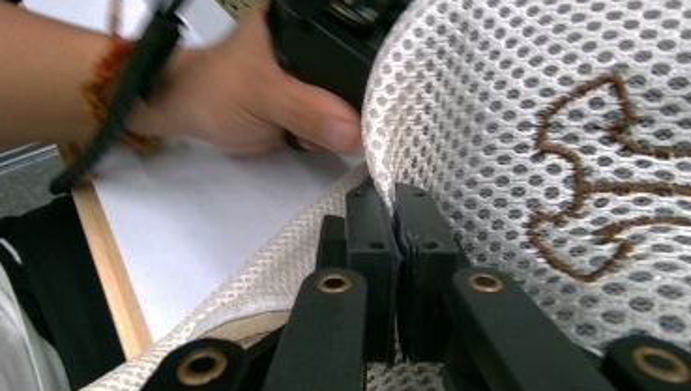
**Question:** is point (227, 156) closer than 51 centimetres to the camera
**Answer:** yes

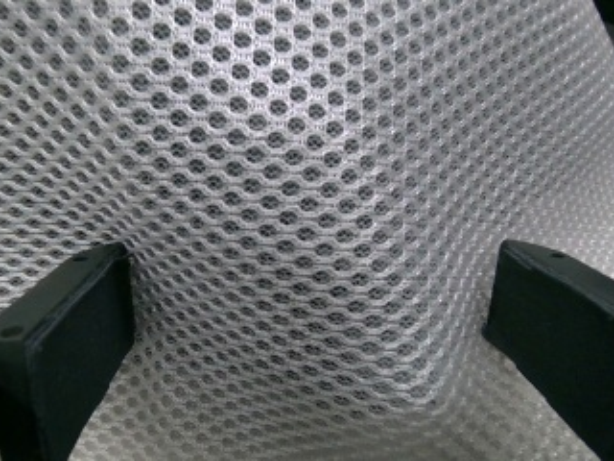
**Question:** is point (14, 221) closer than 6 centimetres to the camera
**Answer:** no

